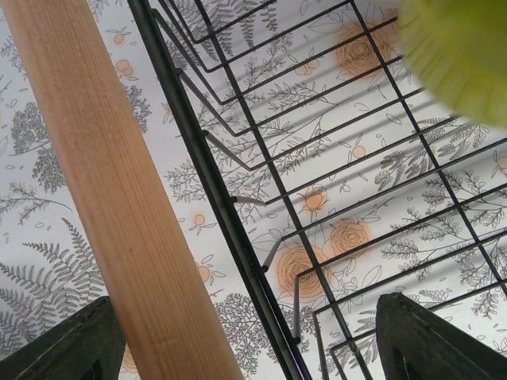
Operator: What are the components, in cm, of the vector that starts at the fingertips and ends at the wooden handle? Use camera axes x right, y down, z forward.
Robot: [-1.6, 0.0, -1.9]
